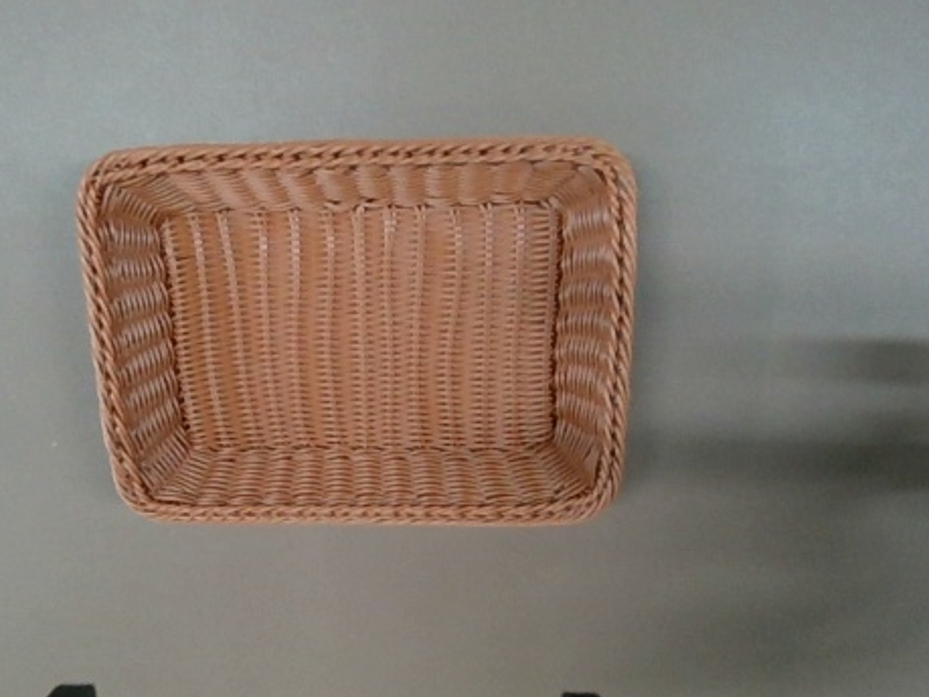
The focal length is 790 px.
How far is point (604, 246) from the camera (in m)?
0.492
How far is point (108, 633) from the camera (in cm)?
64.4
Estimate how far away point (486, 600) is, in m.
0.618
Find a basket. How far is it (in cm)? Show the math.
Pixel: (357, 331)
Endpoints: (92, 339), (632, 329)
Size in the image = √((632 - 92)² + (339 - 329)²) = 540 px
Actual size ≈ 34.7 cm
Distance = focal length · actual size / size in the image = 790 · 34.7 / 540 = 50.8 cm
